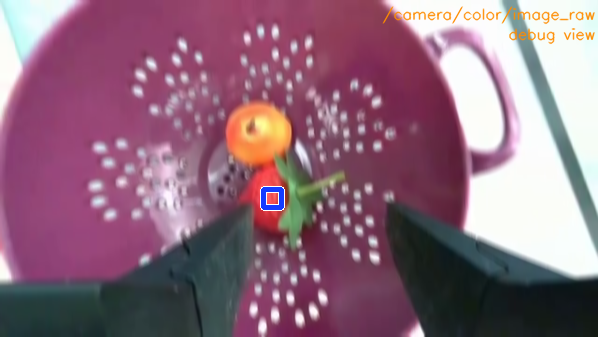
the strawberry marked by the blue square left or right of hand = left
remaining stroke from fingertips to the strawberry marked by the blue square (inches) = 1.2
